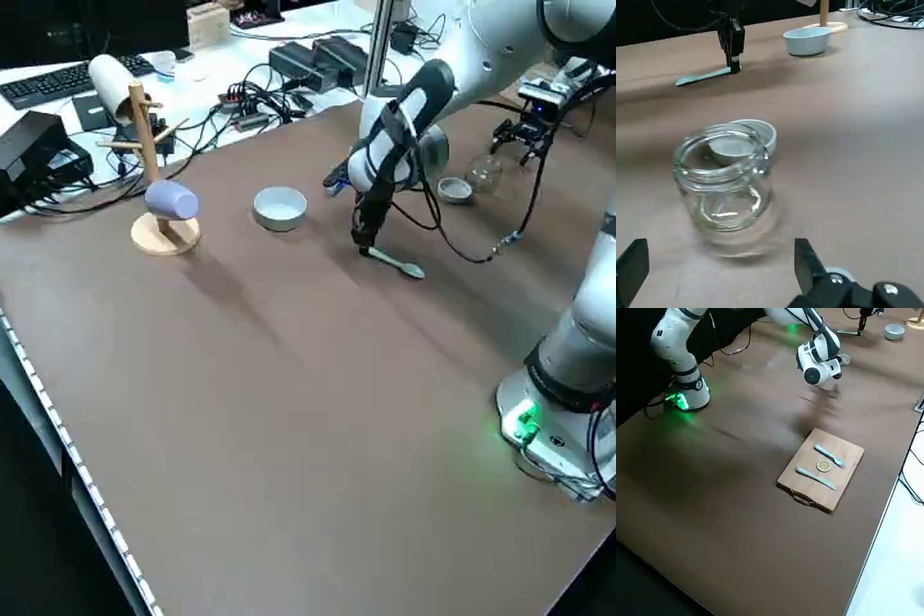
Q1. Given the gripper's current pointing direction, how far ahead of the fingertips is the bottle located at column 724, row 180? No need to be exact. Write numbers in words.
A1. two inches

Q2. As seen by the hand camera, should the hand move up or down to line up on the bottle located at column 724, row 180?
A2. up

